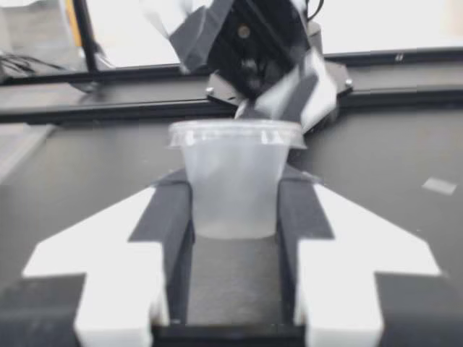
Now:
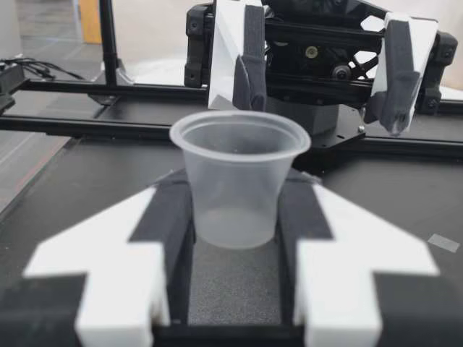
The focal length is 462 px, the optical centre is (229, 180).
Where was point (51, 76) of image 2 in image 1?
[32, 70]
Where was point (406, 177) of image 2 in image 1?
[399, 127]
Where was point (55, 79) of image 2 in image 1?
[36, 72]
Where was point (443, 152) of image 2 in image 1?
[435, 99]
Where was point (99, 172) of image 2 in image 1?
[81, 154]
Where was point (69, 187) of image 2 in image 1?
[50, 171]
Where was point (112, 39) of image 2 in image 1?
[87, 23]
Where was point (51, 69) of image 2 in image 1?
[30, 62]
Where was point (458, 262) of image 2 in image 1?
[455, 202]
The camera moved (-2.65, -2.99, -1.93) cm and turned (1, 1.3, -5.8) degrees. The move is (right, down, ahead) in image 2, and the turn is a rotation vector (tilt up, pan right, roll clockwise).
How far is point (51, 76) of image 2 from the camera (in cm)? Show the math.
Match in image 1: (32, 70)
Lens distortion: small
Without the rotation = (32, 70) rotated by (-1, -1.3, 5.8) degrees = (32, 58)
Disparity in x = 32 - 51 = -19 px
Pixels from centre = 32 - 229 = -197 px
Depth = (focal length × move right - pixels from centre × move ahead) / disparity = (462 × (-2.65) - (-197) × (-1.93)) / (-19) = (-1224.3 - 380.21) / (-19) = -1604.51 / (-19) = 84.4 cm
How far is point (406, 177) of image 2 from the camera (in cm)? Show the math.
Match in image 1: (399, 127)
Lens distortion: small
Without the rotation = (399, 127) rotated by (-1, -1.3, 5.8) degrees = (391, 152)
Disparity in y = 152 - 177 = -25 px
Pixels from centre = 152 - 180 = -28 px
Depth = (focal length × move down - pixels from centre × move ahead) / disparity = (462 × (-2.99) - (-28) × (-1.93)) / (-25) = (-1381.38 - 54.04) / (-25) = -1435.42 / (-25) = 57.4 cm
